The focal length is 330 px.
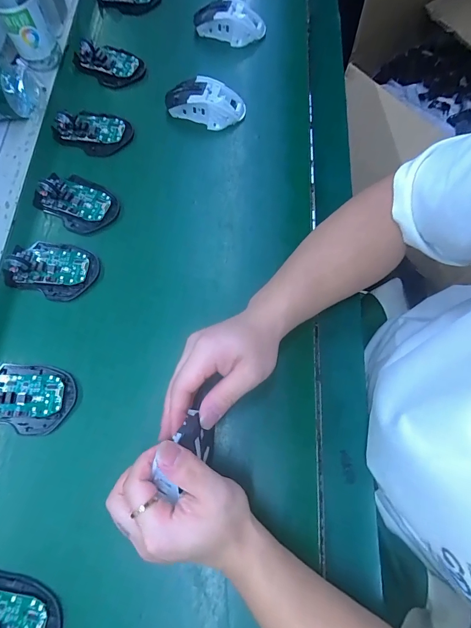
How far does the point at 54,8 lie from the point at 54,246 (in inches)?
16.64

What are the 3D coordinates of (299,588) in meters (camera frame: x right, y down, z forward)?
(0.050, 0.216, 0.265)

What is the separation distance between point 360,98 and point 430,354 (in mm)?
543

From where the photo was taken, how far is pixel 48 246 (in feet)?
1.392

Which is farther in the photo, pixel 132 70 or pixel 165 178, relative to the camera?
pixel 132 70

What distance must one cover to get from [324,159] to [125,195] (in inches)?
10.99

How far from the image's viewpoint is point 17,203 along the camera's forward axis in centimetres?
45.1

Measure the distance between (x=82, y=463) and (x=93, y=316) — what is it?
0.164m

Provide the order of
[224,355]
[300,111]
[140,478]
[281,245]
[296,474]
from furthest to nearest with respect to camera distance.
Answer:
[300,111], [281,245], [296,474], [224,355], [140,478]

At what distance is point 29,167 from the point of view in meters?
0.470

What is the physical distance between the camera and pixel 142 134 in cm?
48.8

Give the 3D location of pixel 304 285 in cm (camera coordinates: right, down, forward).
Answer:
(6.8, -2.8, 33.9)

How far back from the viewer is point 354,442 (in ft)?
1.179

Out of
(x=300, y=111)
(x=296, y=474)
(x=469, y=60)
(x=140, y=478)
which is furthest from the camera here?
(x=469, y=60)

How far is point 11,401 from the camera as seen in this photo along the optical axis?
0.357m

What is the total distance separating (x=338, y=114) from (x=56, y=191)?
415mm

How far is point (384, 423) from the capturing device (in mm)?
301

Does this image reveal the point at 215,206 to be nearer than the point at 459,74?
Yes

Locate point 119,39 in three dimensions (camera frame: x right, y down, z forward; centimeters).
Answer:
(-19.6, -46.1, 55.5)

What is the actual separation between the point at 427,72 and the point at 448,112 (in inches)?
4.54

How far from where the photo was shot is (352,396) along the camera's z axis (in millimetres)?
384

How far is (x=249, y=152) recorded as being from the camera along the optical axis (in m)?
0.477

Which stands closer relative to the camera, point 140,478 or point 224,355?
point 140,478
